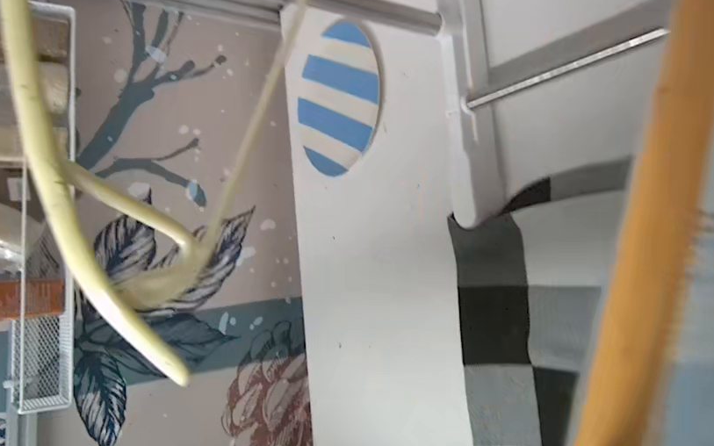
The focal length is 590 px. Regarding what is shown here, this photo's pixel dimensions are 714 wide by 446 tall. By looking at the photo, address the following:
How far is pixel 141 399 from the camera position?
0.85 meters

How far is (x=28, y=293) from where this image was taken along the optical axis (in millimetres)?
697

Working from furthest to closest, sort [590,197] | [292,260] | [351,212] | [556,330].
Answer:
1. [292,260]
2. [351,212]
3. [556,330]
4. [590,197]

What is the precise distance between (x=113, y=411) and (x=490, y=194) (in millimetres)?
572

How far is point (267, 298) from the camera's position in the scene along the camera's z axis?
97.1 cm

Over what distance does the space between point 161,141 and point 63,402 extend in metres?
0.36

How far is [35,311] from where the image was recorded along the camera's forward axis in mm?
703

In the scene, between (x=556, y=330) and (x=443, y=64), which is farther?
(x=443, y=64)

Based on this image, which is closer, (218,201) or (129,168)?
(129,168)

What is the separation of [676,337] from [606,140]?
1.414 feet

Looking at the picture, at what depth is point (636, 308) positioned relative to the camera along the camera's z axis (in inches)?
4.33

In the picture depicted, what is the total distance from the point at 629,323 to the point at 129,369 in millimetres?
831

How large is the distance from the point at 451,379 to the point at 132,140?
554 mm

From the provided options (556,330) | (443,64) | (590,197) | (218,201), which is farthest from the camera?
(218,201)

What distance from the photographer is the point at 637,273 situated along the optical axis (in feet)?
0.37

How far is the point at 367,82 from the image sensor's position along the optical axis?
77.0 centimetres

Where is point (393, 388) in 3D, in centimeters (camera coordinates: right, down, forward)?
(4.7, 18.7, 74.8)

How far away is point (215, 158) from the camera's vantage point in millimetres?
947

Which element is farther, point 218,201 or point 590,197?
point 218,201

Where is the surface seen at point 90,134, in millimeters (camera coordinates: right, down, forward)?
(-370, -119, 842)

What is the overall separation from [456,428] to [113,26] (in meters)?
0.70

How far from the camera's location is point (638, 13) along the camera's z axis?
1.557ft

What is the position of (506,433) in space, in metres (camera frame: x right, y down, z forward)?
(0.152, 0.193, 0.603)
